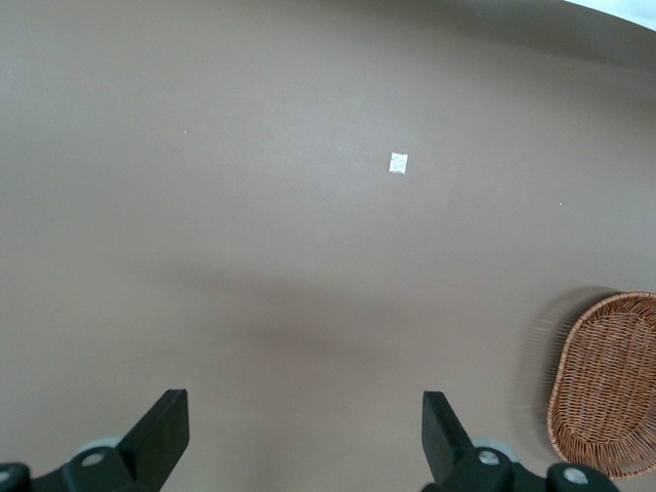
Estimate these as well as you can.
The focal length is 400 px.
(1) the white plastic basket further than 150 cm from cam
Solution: I don't see any white plastic basket in this image.
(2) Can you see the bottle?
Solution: No
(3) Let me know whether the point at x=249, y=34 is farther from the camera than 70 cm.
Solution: No
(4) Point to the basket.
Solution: x=610, y=384
